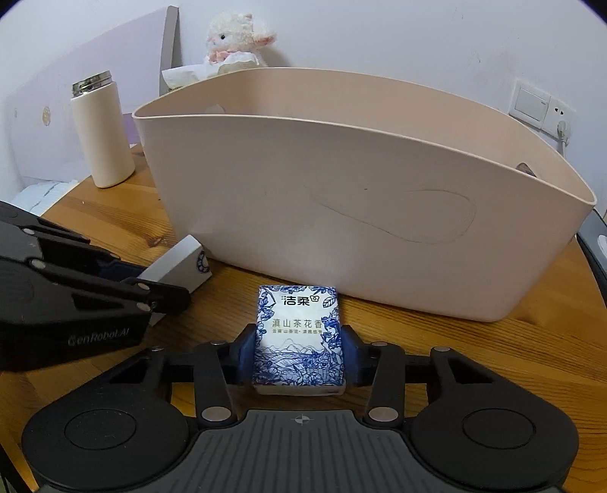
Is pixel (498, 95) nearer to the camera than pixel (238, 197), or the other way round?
pixel (238, 197)
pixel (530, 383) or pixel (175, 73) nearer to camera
pixel (530, 383)
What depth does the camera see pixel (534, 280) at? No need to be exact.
130 mm
